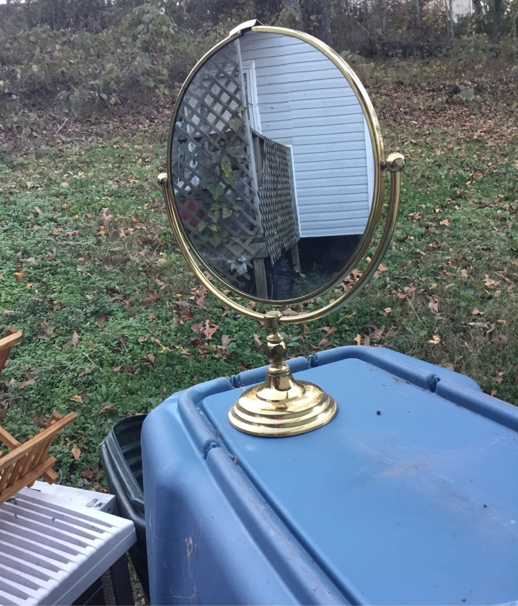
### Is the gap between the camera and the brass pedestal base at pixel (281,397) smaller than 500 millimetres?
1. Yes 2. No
2

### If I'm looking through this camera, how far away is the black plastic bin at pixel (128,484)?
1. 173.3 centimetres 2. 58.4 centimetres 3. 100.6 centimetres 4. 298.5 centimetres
3

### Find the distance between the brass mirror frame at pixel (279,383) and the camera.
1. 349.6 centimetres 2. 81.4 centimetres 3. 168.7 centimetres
2

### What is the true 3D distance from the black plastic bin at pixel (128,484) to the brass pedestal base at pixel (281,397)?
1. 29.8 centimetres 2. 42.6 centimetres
1

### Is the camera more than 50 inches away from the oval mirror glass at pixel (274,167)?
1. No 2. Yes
1

